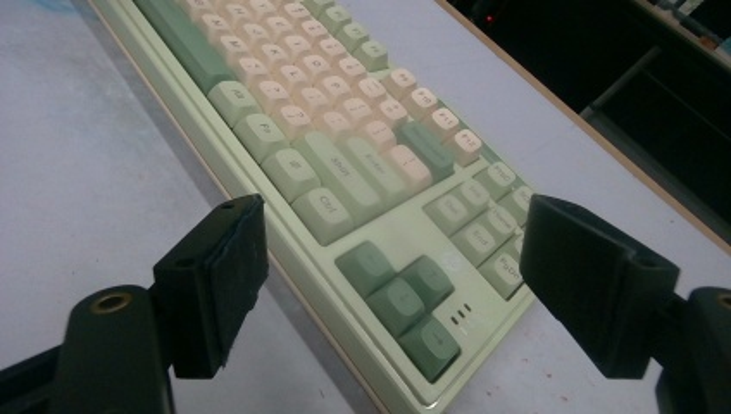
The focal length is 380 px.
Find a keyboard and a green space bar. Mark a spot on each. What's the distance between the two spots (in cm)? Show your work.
Keyboard: at (316, 125), depth ≈ 18.8 cm
Green space bar: at (199, 57), depth ≈ 18.0 cm
Offset across the image ≈ 6.4 cm
Depth offset = 18.8 − 18.0 = 0.8 cm
Total distance = √(offset across the image² + depth offset²) = √(6.4² + 0.8²) = 6.4 cm
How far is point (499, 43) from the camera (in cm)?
182.4
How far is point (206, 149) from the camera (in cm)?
16.8
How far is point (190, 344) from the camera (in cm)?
6.6
